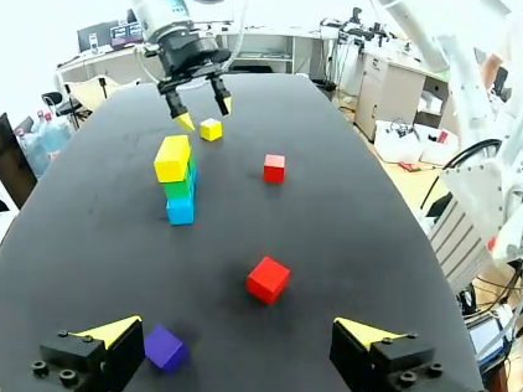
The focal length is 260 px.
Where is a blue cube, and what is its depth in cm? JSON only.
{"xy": [179, 207], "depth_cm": 31.8}
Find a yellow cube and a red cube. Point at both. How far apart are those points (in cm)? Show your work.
Yellow cube: at (170, 164), depth ≈ 28.5 cm
Red cube: at (267, 282), depth ≈ 24.6 cm
Gap across the image ≈ 16.2 cm
Depth gap = 28.5 - 24.6 = 3.9 cm
Distance = √(gap across the image² + depth gap²) = √(16.2² + 3.9²) = 16.7 cm
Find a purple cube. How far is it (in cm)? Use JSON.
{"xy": [165, 350], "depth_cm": 20.2}
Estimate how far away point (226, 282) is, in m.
0.280
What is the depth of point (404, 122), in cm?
176.3
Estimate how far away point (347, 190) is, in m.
0.376
